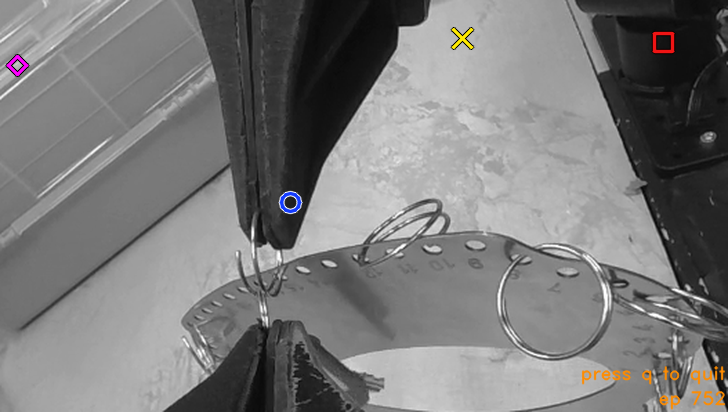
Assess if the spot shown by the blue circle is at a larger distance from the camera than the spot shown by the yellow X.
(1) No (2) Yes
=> 1
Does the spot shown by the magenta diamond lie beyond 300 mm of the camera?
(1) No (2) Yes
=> 2
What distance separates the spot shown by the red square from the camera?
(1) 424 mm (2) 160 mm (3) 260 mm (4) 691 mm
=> 1
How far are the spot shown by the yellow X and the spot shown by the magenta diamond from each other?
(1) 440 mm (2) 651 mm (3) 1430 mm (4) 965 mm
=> 1
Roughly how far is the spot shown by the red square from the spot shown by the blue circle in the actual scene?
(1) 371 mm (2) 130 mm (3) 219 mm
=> 1
